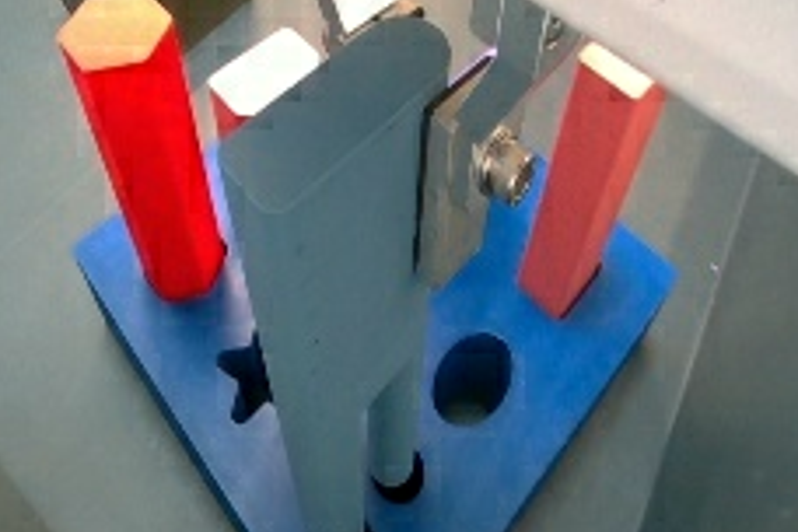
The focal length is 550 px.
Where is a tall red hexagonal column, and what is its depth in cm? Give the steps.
Location: (120, 50)
Endpoints: (106, 161), (195, 128)
Size in the image = √((195 − 106)² + (161 − 128)²) = 95 px
Physical size ≈ 3.6 cm
Depth = focal length × physical size / size in the image = 550 × 3.6 / 95 = 20.8 cm
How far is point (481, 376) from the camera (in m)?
0.291
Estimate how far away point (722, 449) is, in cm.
25.4
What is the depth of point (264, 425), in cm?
24.4
